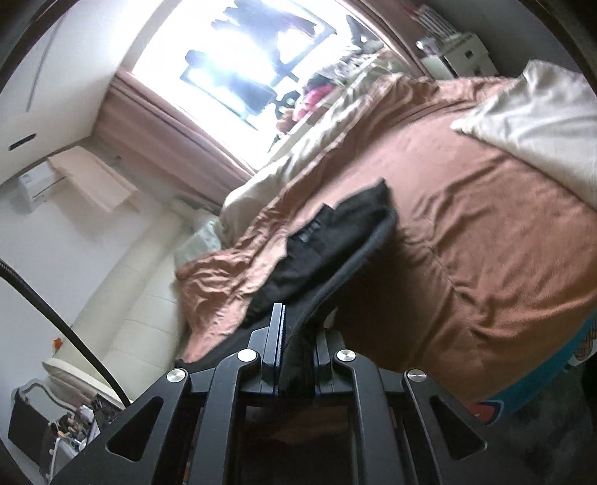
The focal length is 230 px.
The spot at pixel (x=254, y=367) from the spot at pixel (x=98, y=223), distance, in m?
2.09m
By what amount is the spot at pixel (x=151, y=201) deeper than the spot at pixel (x=254, y=388), in m?
1.90m
The spot at pixel (x=318, y=377) — depth, in m?
0.07m
how far between the spot at pixel (x=126, y=165) and the spot at pixel (x=318, y=377)
In m, please.
2.63m
What is the distance between the camera and the spot at pixel (x=254, y=367), in m?
0.07m
what depth is the spot at pixel (x=126, y=165) at
In m, please.
1.82m
